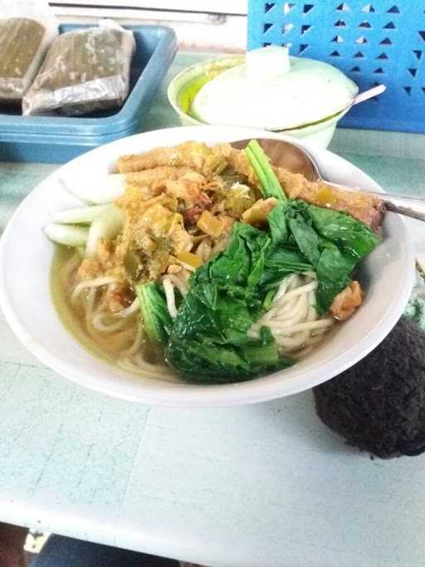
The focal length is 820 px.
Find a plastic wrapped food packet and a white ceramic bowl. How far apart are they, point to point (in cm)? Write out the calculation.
Plastic wrapped food packet: pixel (83, 72), depth ≈ 63.8 cm
White ceramic bowl: pixel (200, 69), depth ≈ 62.0 cm
Difference in the image plane ≈ 9.2 cm
Depth difference = 63.8 − 62.0 = 1.8 cm
Straight-line distance = √(difference in the image plane² + depth difference²) = √(9.2² + 1.8²) = 9.4 cm
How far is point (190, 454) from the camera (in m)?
0.450
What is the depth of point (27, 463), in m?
0.452
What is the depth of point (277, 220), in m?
0.463
